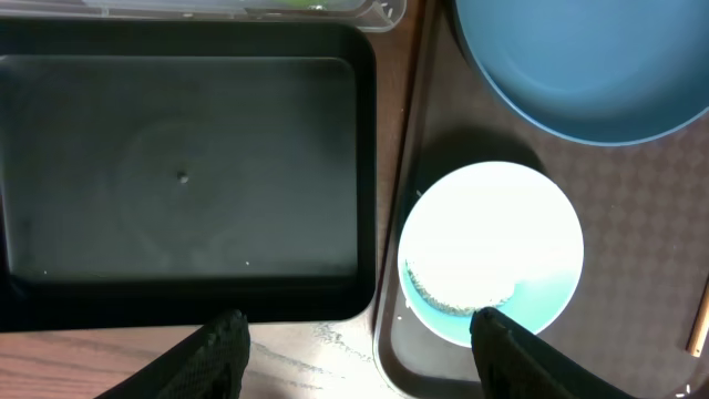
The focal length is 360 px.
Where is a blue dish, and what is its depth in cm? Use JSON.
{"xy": [594, 64], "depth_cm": 26.4}
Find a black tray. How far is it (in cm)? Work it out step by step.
Position in the image: (188, 133)
Endpoints: (187, 22), (187, 324)
Apparent size = 324 - 22 = 302 px
Actual size ≈ 19.5 cm
Depth = focal length × actual size / apparent size = 360 × 19.5 / 302 = 23.2 cm
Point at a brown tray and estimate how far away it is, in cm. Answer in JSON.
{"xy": [636, 187], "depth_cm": 27.8}
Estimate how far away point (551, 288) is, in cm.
24.2
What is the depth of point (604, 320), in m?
0.29
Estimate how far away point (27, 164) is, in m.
0.25
